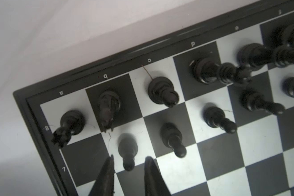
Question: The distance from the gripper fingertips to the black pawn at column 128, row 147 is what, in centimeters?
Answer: 2.4 centimetres

